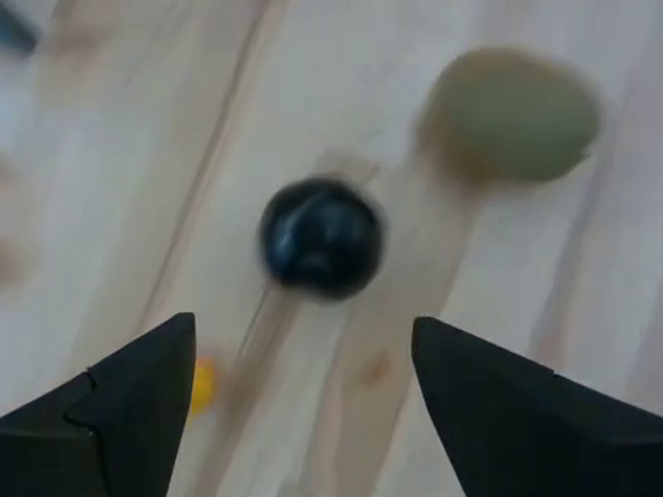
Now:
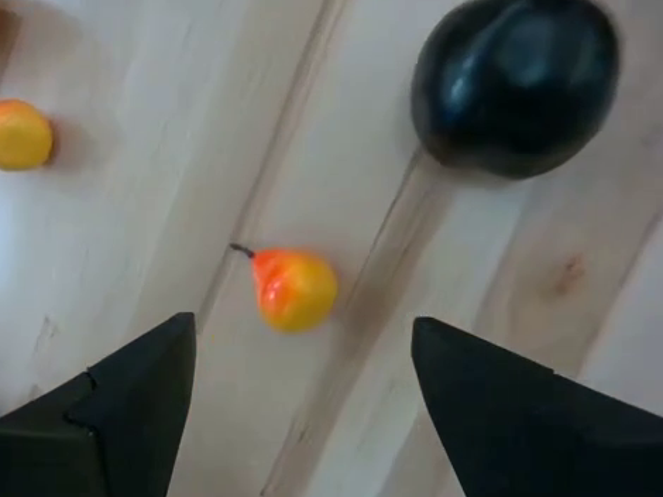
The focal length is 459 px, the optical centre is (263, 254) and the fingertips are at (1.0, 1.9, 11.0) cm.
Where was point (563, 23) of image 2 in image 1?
[345, 209]
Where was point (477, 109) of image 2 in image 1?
[297, 257]
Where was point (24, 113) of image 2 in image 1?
out of view
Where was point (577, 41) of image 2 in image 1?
[353, 218]
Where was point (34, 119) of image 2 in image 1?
out of view
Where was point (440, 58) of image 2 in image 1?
[273, 221]
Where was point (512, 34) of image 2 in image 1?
[316, 213]
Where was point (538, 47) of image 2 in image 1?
[331, 221]
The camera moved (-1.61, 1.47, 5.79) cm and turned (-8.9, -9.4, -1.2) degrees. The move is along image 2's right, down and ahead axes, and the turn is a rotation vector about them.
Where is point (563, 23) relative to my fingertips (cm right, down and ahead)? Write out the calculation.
Same point in image 1: (345, 209)
Lens distortion: small
Corrected for the turn = (345, 209) rotated by (8.9, 9.4, 1.2) degrees = (431, 134)
Disparity in x = 431 - 563 = -132 px
Pixels from centre = 431 - 263 = 168 px
Depth = (focal length × move right - pixels from centre × move ahead) / disparity = (459 × (-1.61) - 168 × 5.79) / (-132) = (-738.99 - 972.72) / (-132) = -1711.71 / (-132) = 13.0 cm
Right of the camera = (x - centre x) × depth / focal length = (563 - 263) × 13.0 / 459 = 8.5 cm
Down from the camera = (y - centre y) × depth / focal length = (23 - 254) × 13.0 / 459 = -6.5 cm
Offset = (right, down, depth) - fingertips = (8.5, -6.5, 13.0) - (1.0, 1.9, 11.0) = (7.5, -8.4, 2.0) cm
Between the fingers? no
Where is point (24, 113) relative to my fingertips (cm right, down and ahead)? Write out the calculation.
Same point in image 1: out of view, so can't triangulate
Depth by eye ≈ 20.4 cm
Right of the camera = (x - centre x) × depth / focal length = (24 - 263) × 20.4 / 459 = -10.6 cm
Down from the camera = (y - centre y) × depth / focal length = (113 - 254) × 20.4 / 459 = -6.3 cm
Offset = (right, down, depth) - fingertips = (-10.6, -6.3, 20.4) - (1.0, 1.9, 11.0) = (-11.6, -8.2, 9.4) cm
Between the fingers? no
